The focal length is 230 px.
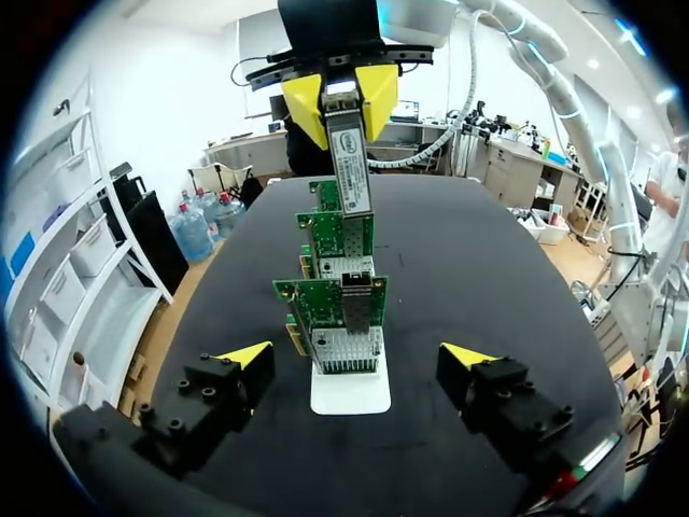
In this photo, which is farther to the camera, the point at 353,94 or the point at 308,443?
the point at 308,443

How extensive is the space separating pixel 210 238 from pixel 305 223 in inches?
71.94

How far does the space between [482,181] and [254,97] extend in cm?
299.1

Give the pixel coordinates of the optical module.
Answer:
[349,150]

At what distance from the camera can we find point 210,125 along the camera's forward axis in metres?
1.975

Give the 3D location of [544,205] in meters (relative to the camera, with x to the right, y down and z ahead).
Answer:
(1.987, -0.612, 1.706)

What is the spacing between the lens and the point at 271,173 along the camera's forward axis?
2879 mm

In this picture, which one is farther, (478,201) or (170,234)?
(170,234)

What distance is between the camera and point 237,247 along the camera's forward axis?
0.406m

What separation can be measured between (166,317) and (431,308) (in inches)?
64.90

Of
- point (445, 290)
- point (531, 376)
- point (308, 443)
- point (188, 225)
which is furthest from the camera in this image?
point (188, 225)

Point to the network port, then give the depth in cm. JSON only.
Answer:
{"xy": [357, 299], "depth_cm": 11.8}

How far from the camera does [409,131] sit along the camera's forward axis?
2.417 metres

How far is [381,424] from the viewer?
17.9 centimetres

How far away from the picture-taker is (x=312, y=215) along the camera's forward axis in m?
0.182

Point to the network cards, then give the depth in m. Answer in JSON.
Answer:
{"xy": [328, 306], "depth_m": 0.138}

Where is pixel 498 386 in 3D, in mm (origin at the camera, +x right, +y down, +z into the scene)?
(52, 44, 61)

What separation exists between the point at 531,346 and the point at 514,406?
263mm

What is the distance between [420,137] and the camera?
2.329 metres

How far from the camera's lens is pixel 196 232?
4.693ft
